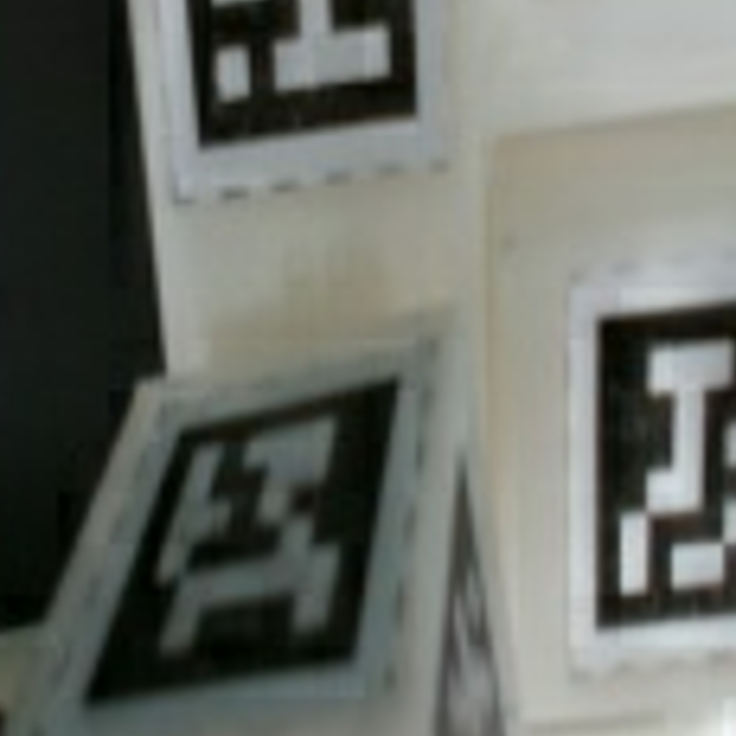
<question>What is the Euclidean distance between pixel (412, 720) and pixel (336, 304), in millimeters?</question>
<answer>Approximately 35 millimeters</answer>
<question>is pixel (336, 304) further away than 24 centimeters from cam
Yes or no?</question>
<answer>No</answer>
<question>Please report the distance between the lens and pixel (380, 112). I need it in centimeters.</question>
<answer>Approximately 9.1 centimeters</answer>
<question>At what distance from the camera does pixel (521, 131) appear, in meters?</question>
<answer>Approximately 0.101 meters</answer>
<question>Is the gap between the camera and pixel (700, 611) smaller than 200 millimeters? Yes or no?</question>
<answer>Yes</answer>
